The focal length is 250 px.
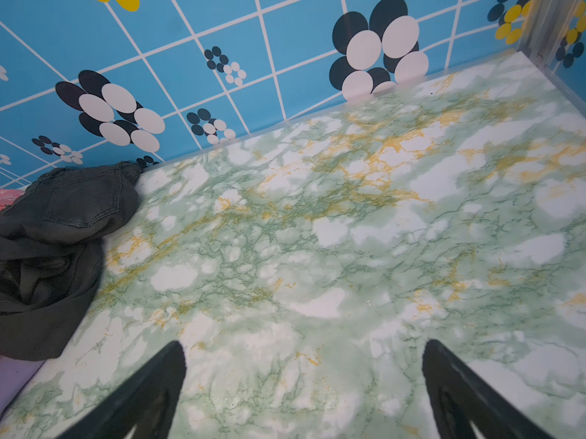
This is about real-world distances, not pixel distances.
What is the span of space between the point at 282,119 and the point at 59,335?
0.487 m

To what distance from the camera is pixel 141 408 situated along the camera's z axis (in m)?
0.074

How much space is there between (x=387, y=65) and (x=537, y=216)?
304 mm

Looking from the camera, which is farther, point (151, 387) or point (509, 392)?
point (509, 392)

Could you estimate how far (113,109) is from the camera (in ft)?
1.579

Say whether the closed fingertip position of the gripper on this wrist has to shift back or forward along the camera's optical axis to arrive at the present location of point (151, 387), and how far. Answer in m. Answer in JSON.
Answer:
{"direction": "back", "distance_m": 0.018}

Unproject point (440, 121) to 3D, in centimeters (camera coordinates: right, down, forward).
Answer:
(20.5, -12.8, 33.2)

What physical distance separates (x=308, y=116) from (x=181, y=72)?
23.0cm

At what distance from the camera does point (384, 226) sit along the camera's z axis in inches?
11.47

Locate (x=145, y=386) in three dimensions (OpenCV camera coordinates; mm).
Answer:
(-43, 46, 76)

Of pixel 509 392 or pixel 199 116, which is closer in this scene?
pixel 509 392

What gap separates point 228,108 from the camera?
0.473 m

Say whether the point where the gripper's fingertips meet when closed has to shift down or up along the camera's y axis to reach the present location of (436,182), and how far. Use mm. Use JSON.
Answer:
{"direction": "up", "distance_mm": 91}

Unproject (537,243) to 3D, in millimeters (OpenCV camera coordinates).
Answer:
(234, 21, 228)

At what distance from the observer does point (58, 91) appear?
0.454m

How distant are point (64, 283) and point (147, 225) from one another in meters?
0.144

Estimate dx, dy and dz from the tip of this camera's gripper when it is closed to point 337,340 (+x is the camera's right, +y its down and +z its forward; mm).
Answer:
(44, 67, 157)

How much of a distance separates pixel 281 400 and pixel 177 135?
49.4cm

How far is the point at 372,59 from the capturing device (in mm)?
396

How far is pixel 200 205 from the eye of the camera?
16.94 inches

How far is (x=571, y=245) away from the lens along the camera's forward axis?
217 mm

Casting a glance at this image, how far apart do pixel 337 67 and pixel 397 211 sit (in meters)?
0.263

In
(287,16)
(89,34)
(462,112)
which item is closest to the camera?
(462,112)

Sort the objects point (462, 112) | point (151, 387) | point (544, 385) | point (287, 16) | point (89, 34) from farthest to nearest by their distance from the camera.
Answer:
point (89, 34)
point (287, 16)
point (462, 112)
point (544, 385)
point (151, 387)

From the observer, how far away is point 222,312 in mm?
316

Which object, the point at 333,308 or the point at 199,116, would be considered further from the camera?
the point at 199,116

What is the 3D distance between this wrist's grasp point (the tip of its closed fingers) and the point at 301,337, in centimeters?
18.6
